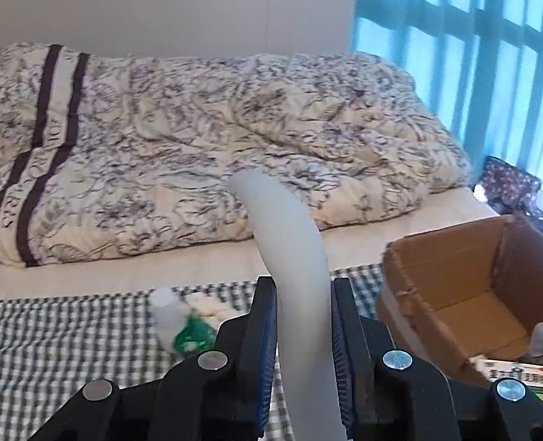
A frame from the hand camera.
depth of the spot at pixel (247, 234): 68 centimetres
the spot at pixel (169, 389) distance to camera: 7 centimetres
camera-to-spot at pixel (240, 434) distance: 7 centimetres
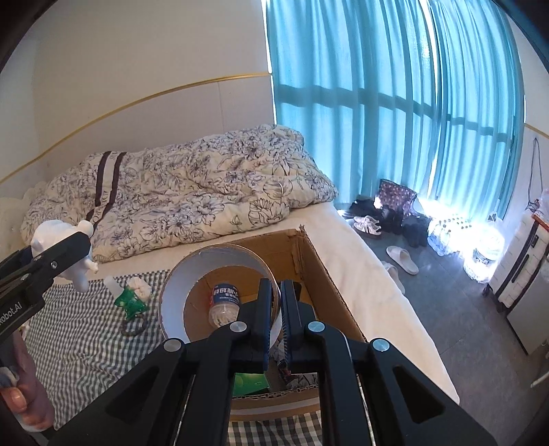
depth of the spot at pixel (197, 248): 64 centimetres
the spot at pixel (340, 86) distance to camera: 119 centimetres
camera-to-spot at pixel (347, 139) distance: 143 centimetres
